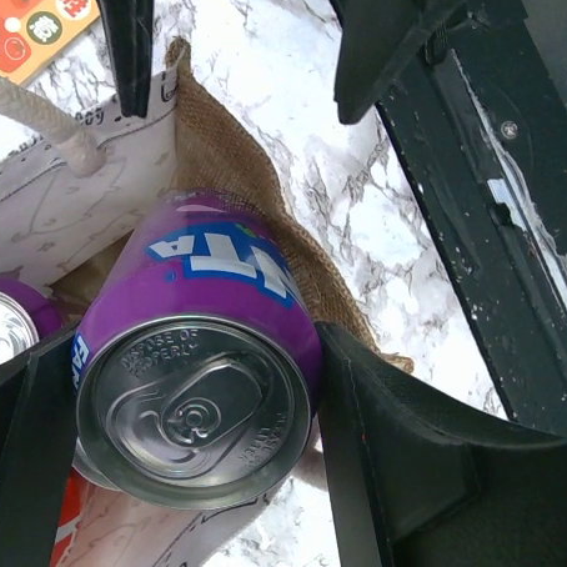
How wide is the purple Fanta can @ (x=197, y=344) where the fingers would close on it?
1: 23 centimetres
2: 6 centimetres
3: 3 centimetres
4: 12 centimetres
2
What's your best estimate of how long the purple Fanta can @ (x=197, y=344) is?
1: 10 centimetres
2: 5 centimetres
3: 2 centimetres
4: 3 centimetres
1
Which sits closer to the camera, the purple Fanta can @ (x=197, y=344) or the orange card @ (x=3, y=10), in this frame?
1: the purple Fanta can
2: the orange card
1
